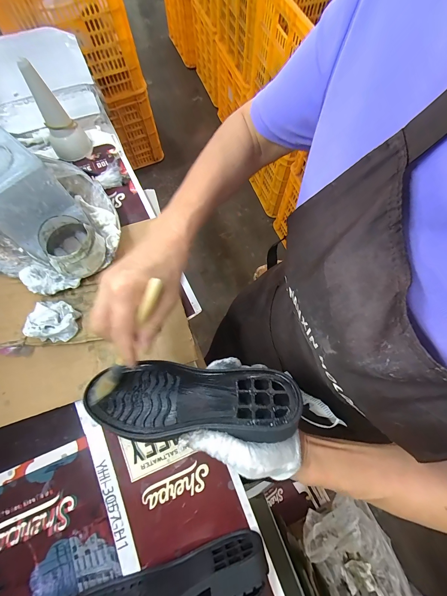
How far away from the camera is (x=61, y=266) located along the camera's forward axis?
35.9 cm

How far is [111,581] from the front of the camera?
0.30 metres

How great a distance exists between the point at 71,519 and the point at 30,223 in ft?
1.28

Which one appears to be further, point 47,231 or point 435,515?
point 47,231

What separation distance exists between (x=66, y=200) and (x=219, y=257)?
0.97 metres

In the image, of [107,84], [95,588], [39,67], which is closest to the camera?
[95,588]

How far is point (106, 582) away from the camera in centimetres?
30.2

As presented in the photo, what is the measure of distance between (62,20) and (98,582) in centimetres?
141.7

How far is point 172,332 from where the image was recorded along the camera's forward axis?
1.209 feet

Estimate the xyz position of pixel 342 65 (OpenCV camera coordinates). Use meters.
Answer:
(0.093, -0.181, 0.199)

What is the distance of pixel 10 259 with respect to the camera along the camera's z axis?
408 millimetres

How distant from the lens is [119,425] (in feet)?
0.77

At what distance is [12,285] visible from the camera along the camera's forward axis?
15.96 inches

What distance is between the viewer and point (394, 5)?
16.5 centimetres

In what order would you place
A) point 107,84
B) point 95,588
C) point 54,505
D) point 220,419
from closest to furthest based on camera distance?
point 220,419 → point 95,588 → point 54,505 → point 107,84

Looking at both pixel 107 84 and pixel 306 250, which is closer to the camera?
pixel 306 250

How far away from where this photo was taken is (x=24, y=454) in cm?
33.9

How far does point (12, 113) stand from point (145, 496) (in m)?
0.78

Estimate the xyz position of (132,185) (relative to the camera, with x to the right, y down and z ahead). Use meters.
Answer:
(-0.173, -0.213, 0.486)

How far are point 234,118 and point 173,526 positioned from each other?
1.694 ft

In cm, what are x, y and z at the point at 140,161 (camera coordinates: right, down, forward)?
(-48.4, -79.3, 148.7)

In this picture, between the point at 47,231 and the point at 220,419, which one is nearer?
the point at 220,419

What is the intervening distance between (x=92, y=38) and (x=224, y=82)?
753mm
